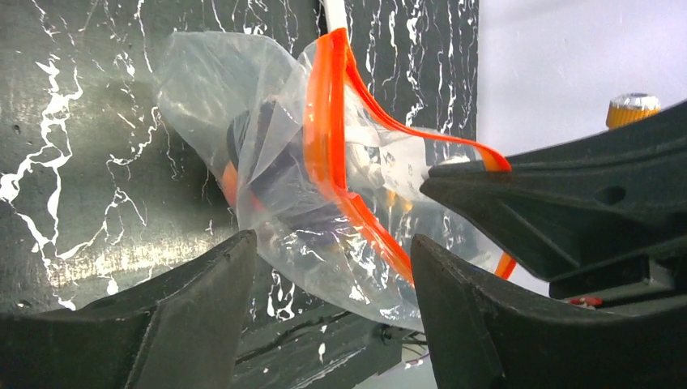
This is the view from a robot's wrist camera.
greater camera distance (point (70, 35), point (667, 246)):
point (70, 35)
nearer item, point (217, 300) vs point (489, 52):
point (217, 300)
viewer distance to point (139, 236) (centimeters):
32.1
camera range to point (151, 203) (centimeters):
32.5
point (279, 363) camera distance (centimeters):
44.2
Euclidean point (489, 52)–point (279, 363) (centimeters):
74.4
